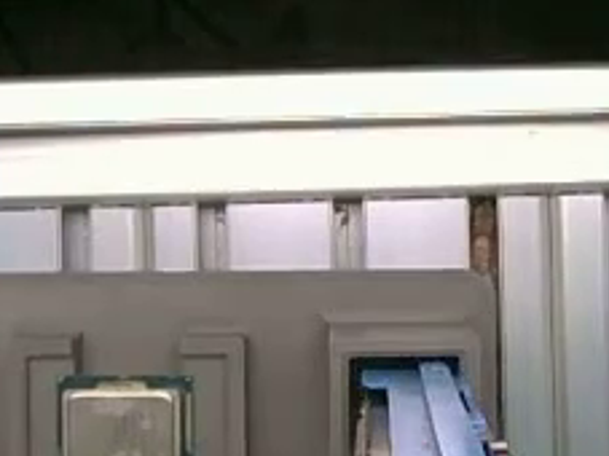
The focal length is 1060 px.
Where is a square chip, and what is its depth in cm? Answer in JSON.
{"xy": [124, 451], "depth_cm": 29.0}
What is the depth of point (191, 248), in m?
0.311
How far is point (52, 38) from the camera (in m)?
1.144
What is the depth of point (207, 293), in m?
0.304
